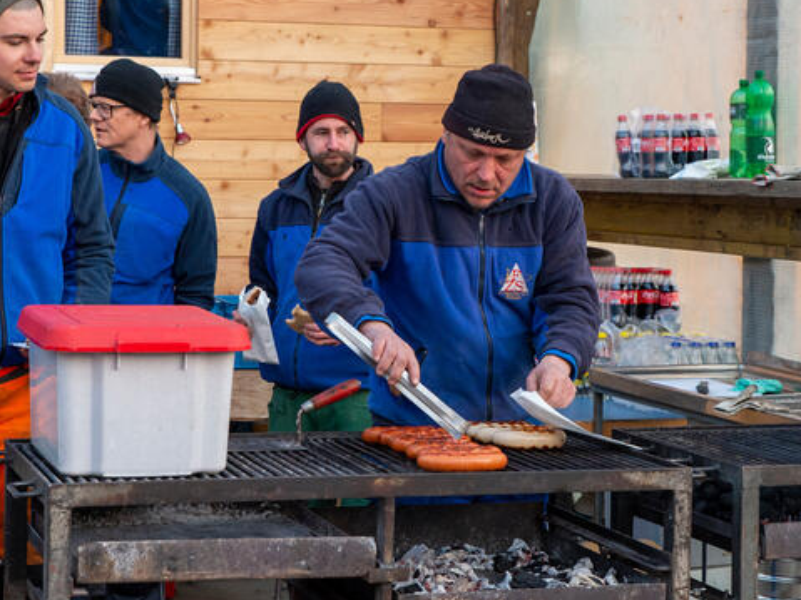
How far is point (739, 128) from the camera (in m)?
5.229
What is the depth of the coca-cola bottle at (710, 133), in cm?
557.8
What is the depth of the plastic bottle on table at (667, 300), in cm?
588.3
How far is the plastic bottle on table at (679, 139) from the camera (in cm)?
560.5
